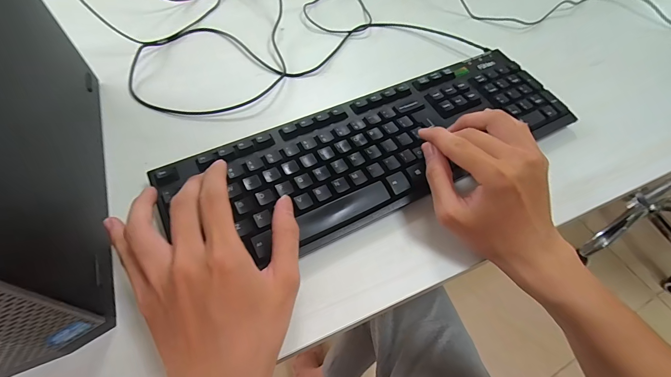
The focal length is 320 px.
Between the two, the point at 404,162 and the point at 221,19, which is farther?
the point at 221,19

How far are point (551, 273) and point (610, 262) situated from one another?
3.959 ft

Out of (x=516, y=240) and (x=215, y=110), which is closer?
(x=516, y=240)

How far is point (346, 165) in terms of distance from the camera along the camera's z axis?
0.308 m

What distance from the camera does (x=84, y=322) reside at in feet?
0.716

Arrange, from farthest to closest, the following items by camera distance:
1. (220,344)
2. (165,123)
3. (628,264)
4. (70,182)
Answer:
(628,264), (165,123), (70,182), (220,344)

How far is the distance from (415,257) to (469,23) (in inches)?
16.98

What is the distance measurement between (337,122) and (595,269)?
125.7 centimetres

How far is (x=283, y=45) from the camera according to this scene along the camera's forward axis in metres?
0.450

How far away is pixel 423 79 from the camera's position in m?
0.380

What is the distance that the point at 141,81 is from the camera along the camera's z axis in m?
0.393

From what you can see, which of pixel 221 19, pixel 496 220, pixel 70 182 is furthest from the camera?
pixel 221 19

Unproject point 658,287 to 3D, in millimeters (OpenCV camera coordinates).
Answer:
(1094, 335, 1096)

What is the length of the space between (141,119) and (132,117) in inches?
0.41

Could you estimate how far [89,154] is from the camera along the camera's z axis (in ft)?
1.061

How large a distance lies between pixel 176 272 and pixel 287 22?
41.1 centimetres

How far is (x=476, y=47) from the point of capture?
0.444 metres

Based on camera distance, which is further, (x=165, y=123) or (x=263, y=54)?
(x=263, y=54)

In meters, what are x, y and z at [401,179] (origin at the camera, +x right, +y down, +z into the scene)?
(0.062, -0.008, 0.304)

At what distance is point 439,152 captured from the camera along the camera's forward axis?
28.4cm

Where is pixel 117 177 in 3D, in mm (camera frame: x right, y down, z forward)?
(-214, -11, 318)

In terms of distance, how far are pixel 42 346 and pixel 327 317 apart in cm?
19.0

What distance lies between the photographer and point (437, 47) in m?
0.464
